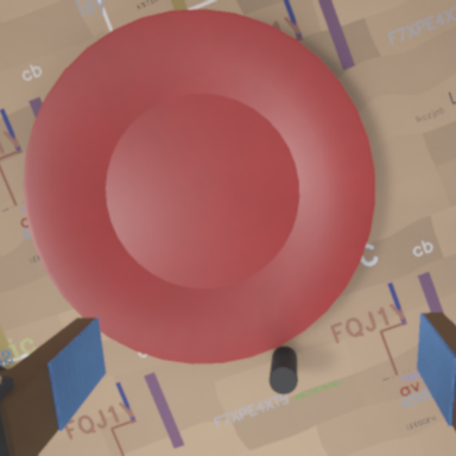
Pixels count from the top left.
The plate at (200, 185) is on the left or the right of the end effector?
Left.
Is the arm lined up on the cylinder, give or take 2in? Return a boolean.
False
Relative distance to fingertips: is pixel (455, 51) or pixel (54, 254) closer?
Pixel (54, 254).
